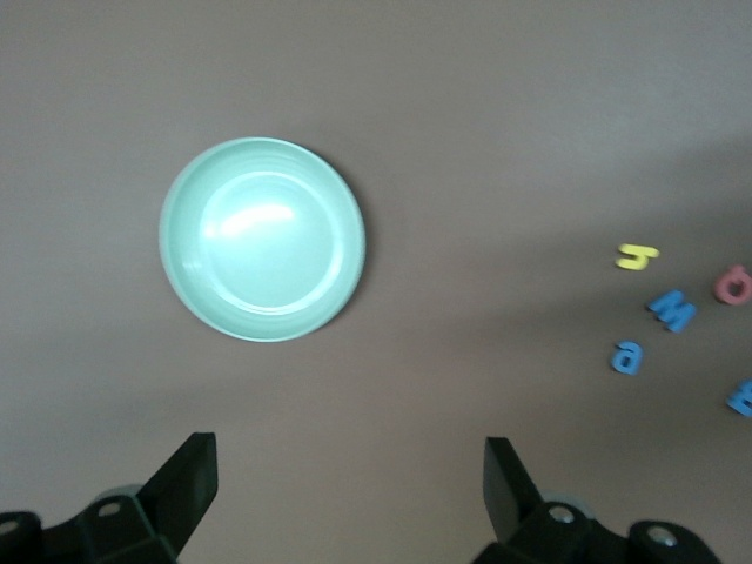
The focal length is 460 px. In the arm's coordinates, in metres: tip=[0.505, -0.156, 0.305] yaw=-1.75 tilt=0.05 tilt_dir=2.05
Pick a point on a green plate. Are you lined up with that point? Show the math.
Green plate: pixel (262, 234)
Where the gripper would land: (381, 311)
Gap right in the image ≈ -0.120 m
Gap up in the image ≈ 0.082 m
Image right, in the arm's axes = (cos(yaw), sin(yaw)) = (cos(-1.75), sin(-1.75)) = (-0.178, -0.984)
Image up, in the arm's axes = (-sin(yaw), cos(yaw)) = (0.984, -0.178)
Move = gap right × image right + gap up × image up = -0.120 × (-0.178, -0.984) + 0.082 × (0.984, -0.178) = (0.102, 0.103) m
New position = tip + move = (0.505, -0.156) + (0.102, 0.103) = (0.607, -0.053) m
Length of the move = √(0.102² + 0.103²) = 0.145 m
Lined up (within 0.02 m)? 0.145 ≥ 0.02, so no
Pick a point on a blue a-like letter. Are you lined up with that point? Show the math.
Blue a-like letter: pixel (670, 308)
Where the gripper would land: (381, 311)
Gap right in the image ≈ 0.292 m
Gap up in the image ≈ 0.002 m
Image right, in the arm's axes = (cos(yaw), sin(yaw)) = (cos(-1.75), sin(-1.75)) = (-0.178, -0.984)
Image up, in the arm's axes = (-sin(yaw), cos(yaw)) = (0.984, -0.178)
Move = gap right × image right + gap up × image up = 0.292 × (-0.178, -0.984) + 0.002 × (0.984, -0.178) = (-0.050, -0.288) m
New position = tip + move = (0.505, -0.156) + (-0.050, -0.288) = (0.455, -0.444) m
Length of the move = √((-0.050)² + (-0.288)²) = 0.292 m
Lined up (within 0.02 m)? 0.292 ≥ 0.02, so no
